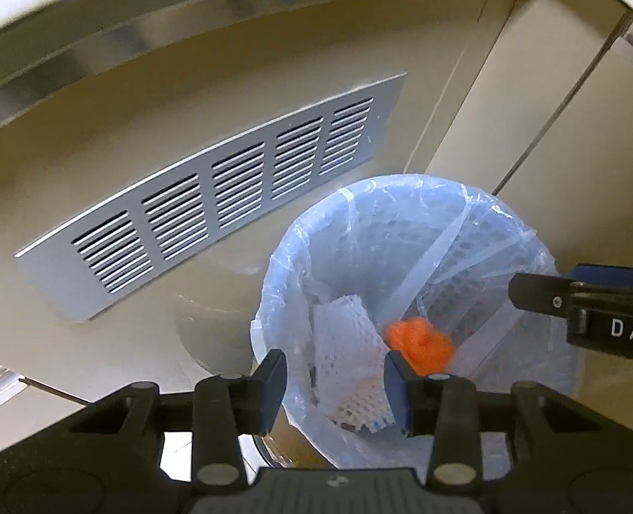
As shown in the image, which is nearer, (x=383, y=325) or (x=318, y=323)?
(x=318, y=323)

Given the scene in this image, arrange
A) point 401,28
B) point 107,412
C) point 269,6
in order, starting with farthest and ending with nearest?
point 401,28 → point 269,6 → point 107,412

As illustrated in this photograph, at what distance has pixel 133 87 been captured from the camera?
0.119 metres

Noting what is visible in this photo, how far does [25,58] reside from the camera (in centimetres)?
7.6

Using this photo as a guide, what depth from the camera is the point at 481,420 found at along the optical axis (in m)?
0.089

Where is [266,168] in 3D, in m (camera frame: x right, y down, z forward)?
(-0.027, -0.048, 0.214)

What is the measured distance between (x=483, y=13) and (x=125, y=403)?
10.81 inches

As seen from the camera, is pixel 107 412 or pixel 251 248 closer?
pixel 107 412

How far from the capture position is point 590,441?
0.059 meters

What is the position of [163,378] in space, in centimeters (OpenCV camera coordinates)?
(-15.1, 11.9, 36.6)

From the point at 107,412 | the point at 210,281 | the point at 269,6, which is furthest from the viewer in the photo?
the point at 210,281

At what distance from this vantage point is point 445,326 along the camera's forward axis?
40.1 cm

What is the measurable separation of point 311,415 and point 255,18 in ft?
0.709

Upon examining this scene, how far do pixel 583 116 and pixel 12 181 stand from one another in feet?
1.063

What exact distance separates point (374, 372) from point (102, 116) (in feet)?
0.980

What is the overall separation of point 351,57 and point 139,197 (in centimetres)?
11.9

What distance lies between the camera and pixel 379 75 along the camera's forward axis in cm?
20.6

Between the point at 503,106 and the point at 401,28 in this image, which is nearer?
the point at 401,28

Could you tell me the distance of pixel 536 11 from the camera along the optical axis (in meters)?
0.212

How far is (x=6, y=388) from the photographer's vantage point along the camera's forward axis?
0.636ft

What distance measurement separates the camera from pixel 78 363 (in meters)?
0.235

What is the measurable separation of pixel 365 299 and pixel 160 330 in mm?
206

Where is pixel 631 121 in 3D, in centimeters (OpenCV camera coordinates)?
(20.6, -9.1, 19.5)
